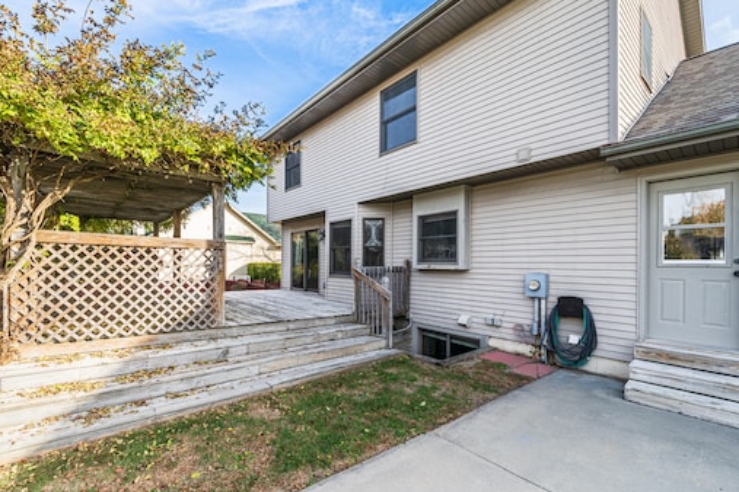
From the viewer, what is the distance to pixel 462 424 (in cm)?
339

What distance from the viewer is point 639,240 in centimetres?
471

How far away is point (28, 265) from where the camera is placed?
340cm

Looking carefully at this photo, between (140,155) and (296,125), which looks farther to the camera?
(296,125)

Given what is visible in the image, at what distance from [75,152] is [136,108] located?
824 mm

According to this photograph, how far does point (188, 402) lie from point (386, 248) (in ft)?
18.4

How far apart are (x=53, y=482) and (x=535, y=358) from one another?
585cm

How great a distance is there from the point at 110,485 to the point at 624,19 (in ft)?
24.4

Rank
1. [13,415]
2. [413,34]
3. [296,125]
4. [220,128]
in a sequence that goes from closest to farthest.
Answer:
[13,415] < [220,128] < [413,34] < [296,125]

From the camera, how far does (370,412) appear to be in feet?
11.5

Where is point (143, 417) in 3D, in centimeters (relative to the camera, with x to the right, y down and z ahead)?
(-220, 166, 301)

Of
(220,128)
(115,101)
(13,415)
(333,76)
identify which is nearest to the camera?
(13,415)

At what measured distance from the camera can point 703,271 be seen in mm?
4373

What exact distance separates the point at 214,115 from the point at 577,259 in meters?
5.54

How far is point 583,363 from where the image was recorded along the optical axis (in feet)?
16.8

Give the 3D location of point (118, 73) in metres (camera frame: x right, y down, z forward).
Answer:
(-2.94, -2.00, 3.79)

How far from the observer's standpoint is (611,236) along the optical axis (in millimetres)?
4948

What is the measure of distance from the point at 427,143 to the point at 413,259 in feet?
7.79

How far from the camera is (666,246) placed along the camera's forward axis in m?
4.64

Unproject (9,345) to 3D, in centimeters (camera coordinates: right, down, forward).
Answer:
(-378, 105, 317)

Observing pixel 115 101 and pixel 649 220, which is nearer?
pixel 115 101

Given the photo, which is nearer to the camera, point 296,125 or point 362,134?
point 362,134

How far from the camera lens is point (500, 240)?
6.13 meters
